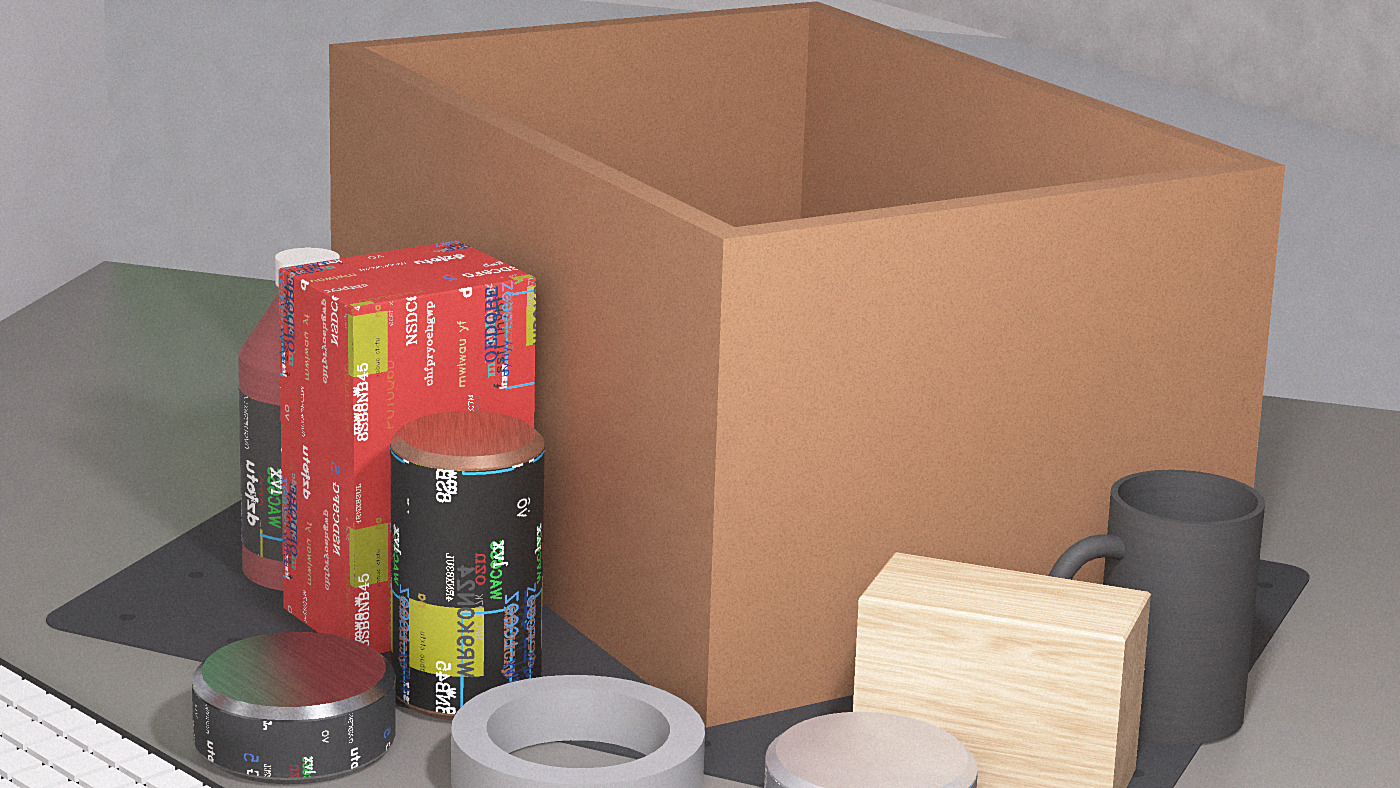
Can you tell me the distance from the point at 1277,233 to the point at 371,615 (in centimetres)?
45.1

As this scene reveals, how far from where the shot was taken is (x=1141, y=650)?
1233 mm

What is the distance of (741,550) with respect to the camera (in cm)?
127.2

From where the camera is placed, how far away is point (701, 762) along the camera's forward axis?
122.4 centimetres

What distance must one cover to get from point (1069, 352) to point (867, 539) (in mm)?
126

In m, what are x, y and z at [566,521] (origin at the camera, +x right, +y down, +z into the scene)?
(-0.062, 0.059, 1.381)

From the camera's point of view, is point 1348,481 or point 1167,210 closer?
point 1167,210

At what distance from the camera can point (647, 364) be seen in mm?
1291

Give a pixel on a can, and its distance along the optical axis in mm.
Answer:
(293, 707), 1218 mm

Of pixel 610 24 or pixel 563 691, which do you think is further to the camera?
pixel 610 24

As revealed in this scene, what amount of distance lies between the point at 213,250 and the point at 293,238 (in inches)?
5.11

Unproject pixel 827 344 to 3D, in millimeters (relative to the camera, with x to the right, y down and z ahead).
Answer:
(54, -21, 1263)

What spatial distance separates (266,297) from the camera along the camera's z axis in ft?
6.12

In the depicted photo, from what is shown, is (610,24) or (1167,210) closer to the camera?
(1167,210)

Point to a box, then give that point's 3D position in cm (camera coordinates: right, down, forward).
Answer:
(368, 385), at (-14.6, -0.4, 130.7)

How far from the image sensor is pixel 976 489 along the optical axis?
1.33 metres

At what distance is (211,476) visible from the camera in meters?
1.56

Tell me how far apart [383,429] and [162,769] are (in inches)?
7.68

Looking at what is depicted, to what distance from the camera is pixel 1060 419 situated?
1.34 m
